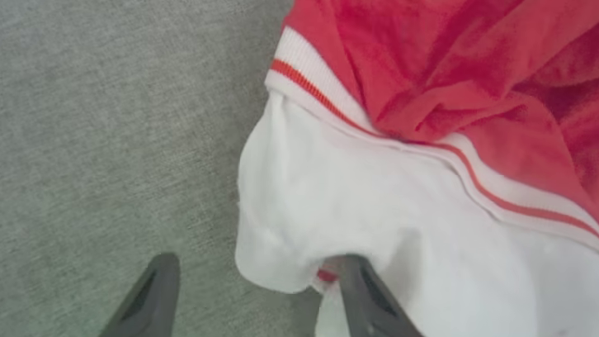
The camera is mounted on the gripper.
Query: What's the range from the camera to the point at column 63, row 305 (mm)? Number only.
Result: 126
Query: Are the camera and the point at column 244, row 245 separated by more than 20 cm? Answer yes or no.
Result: no
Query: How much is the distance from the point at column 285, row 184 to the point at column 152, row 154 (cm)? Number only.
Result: 6.5
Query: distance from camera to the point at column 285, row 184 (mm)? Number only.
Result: 111
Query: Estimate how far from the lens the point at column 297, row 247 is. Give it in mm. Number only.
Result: 108
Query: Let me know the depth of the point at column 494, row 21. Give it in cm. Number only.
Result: 13.6
